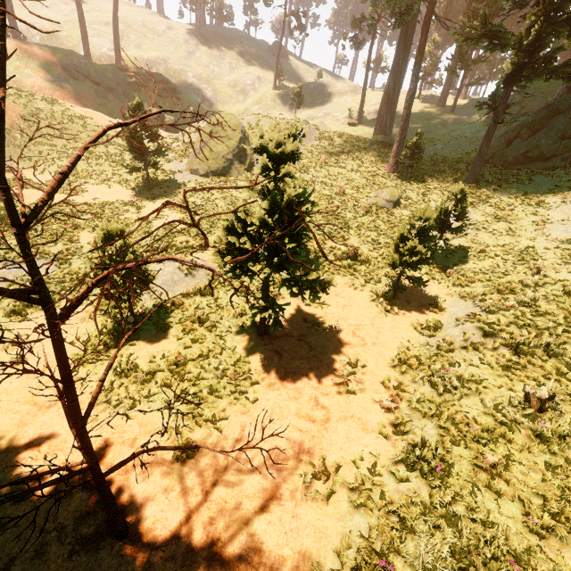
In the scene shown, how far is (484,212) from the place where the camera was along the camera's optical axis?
16.7 metres

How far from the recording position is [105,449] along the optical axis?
611cm

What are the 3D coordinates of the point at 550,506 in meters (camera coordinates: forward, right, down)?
(4.60, 4.28, 3.56)

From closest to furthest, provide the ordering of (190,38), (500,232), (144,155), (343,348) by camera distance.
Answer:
(343,348), (500,232), (144,155), (190,38)

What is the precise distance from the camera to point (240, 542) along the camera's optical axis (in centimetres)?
477

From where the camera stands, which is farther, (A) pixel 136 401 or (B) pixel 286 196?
(A) pixel 136 401

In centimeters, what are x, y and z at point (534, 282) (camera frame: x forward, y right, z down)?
(1067, 932, -12)

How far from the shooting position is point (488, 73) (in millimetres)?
54438

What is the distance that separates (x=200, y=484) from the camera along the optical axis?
5.55 meters

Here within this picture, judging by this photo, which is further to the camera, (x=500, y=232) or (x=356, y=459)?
(x=500, y=232)

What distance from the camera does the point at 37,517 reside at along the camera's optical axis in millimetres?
5012

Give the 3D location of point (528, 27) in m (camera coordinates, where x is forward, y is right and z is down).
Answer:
(15.48, 13.19, -14.01)

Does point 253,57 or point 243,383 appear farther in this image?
point 253,57

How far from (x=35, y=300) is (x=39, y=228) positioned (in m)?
15.6

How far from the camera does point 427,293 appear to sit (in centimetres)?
1194

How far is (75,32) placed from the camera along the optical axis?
165 ft

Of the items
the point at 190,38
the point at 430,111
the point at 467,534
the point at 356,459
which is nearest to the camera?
the point at 467,534

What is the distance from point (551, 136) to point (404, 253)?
19.4 m

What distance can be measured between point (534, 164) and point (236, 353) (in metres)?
26.3

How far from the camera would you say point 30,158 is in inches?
938

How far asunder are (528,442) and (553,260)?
33.5ft

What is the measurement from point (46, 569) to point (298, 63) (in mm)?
93372

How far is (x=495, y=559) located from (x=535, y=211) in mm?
17897
